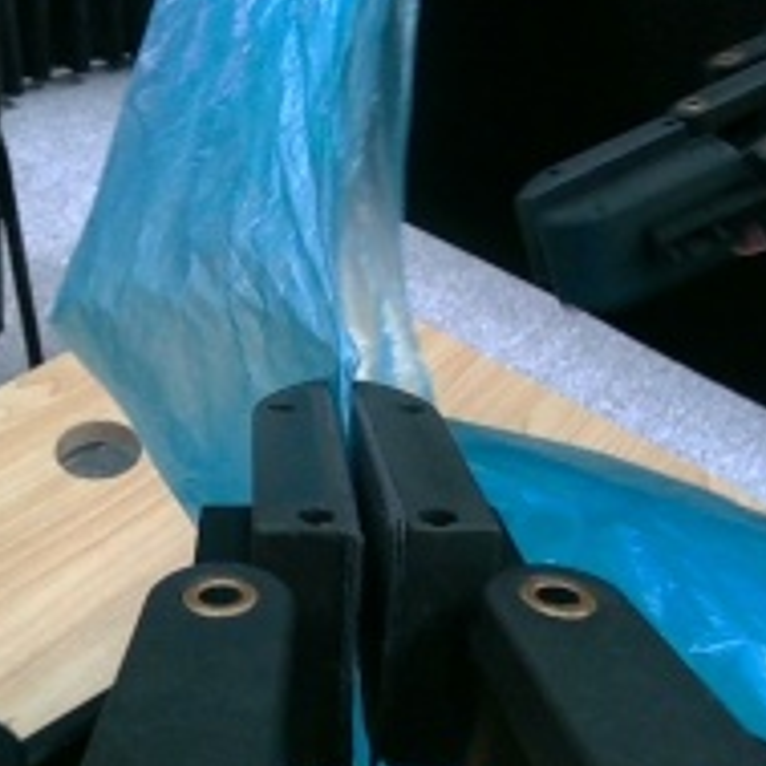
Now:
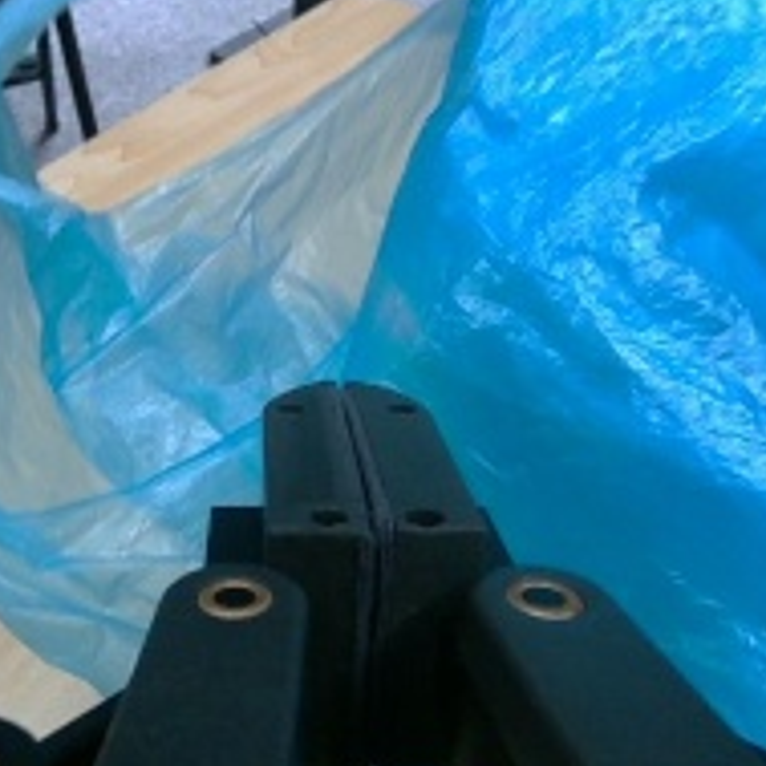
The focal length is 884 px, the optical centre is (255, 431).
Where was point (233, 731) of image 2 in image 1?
on the gripper
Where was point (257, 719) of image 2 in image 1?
on the gripper
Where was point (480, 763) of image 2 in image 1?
on the gripper
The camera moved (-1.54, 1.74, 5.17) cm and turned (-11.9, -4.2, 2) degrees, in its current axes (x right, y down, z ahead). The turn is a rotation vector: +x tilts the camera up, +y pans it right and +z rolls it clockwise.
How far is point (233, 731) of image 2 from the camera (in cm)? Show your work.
In image 1: it moves with the camera, so can't triangulate
Depth ≈ 5.8 cm
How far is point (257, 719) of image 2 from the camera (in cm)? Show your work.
In image 1: it moves with the camera, so can't triangulate
Depth ≈ 5.9 cm
